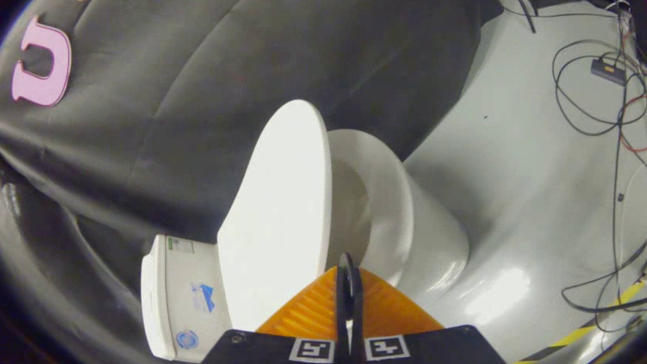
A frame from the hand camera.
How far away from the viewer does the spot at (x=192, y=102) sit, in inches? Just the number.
19.1
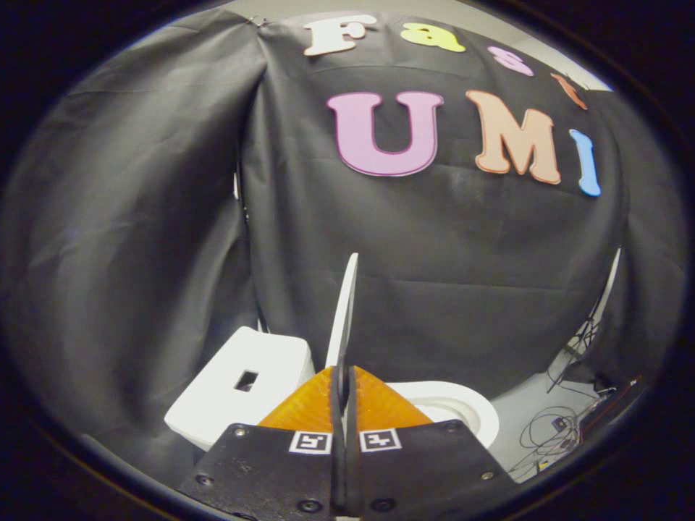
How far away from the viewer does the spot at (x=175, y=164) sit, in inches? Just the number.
13.7
